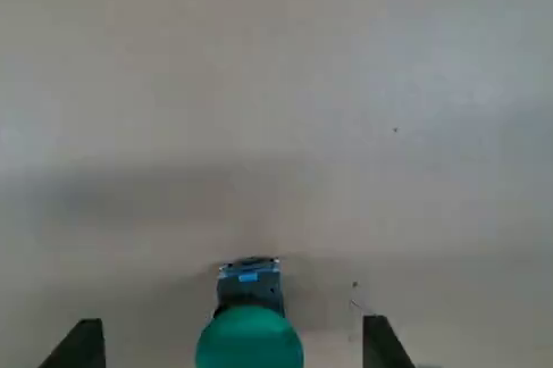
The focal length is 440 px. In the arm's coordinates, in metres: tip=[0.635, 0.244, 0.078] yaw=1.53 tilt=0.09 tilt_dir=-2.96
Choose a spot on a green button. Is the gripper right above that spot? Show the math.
Green button: pixel (249, 359)
Going straight down, the gripper lands at: (237, 319)
Gap right in the picture ≈ 0.005 m
Gap up in the picture ≈ -0.013 m
Picture right, in the arm's axes = (cos(yaw), sin(yaw)) = (cos(1.53), sin(1.53)) = (0.041, 0.999)
Picture up, in the arm's axes = (-sin(yaw), cos(yaw)) = (-0.999, 0.041)
Move = gap right × picture right + gap up × picture up = 0.005 × (0.041, 0.999) + (-0.013) × (-0.999, 0.041) = (0.013, 0.004) m
New position = tip + move = (0.635, 0.244) + (0.013, 0.004) = (0.648, 0.248) m
Distance to move = √(0.013² + 0.004²) = 0.014 m
Lined up (within 0.02 m)? 0.014 < 0.02, so yes
